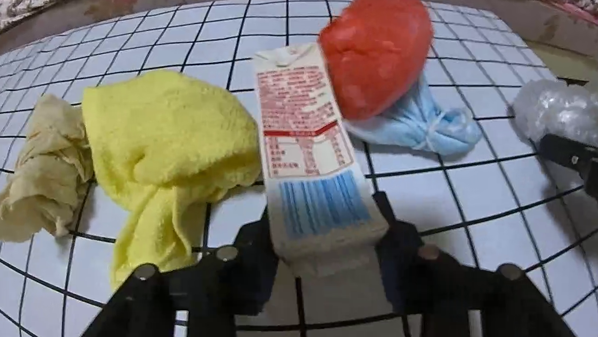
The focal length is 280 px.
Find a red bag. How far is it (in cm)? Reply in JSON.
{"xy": [376, 46], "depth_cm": 12.7}
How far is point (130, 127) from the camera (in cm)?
11.0
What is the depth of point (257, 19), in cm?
27.2
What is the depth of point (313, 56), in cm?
14.3
